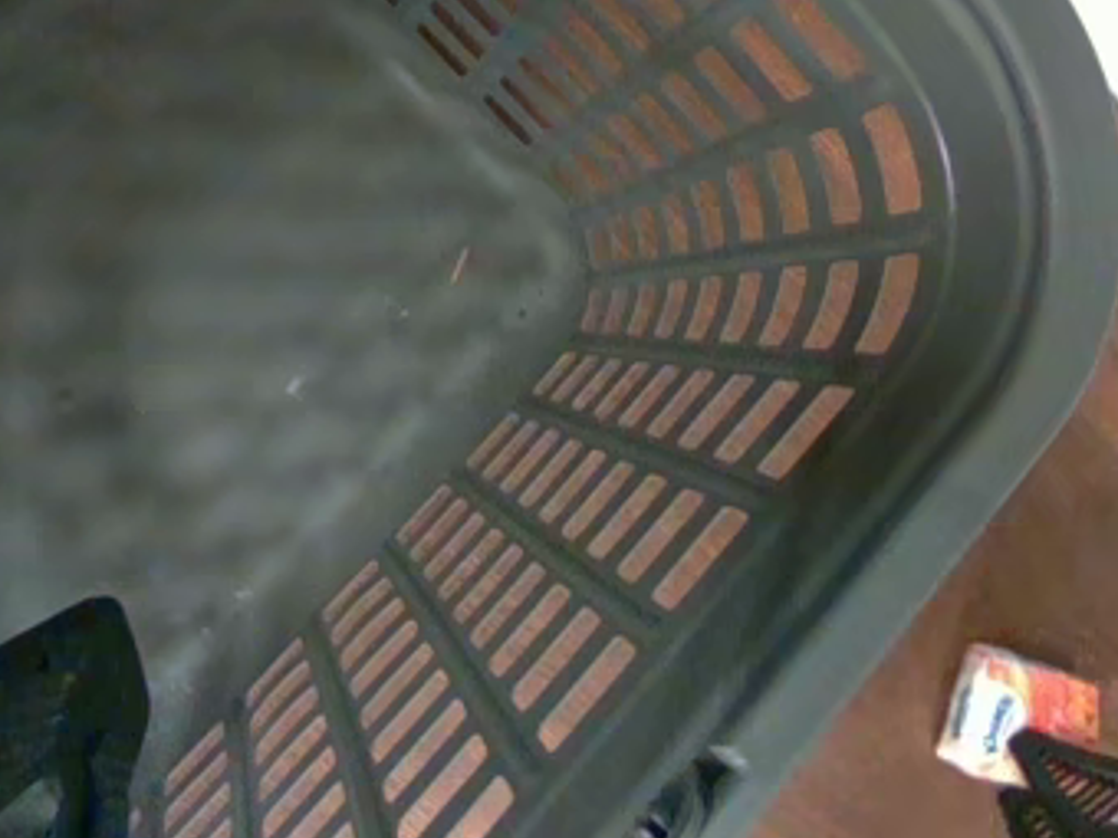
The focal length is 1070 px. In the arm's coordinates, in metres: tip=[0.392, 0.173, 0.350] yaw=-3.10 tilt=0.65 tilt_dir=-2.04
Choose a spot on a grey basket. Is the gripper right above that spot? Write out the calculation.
Grey basket: pixel (488, 343)
Spot straight below the gripper: (367, 441)
Offset right in the image ≈ 0.045 m
Offset up in the image ≈ 0.039 m
Image right, in the arm's axes = (cos(yaw), sin(yaw)) = (cos(-3.10), sin(-3.10)) = (-0.999, -0.042)
Image up, in the arm's axes = (-sin(yaw), cos(yaw)) = (0.042, -0.999)
Move = offset right × image right + offset up × image up = 0.045 × (-0.999, -0.042) + 0.039 × (0.042, -0.999) = (-0.043, -0.041) m
Goal = tip + move = (0.392, 0.173) + (-0.043, -0.041) = (0.349, 0.132) m
Distance to move = √((-0.043)² + (-0.041)²) = 0.059 m
Lined up (within 0.02 m)? 0.059 ≥ 0.02, so no
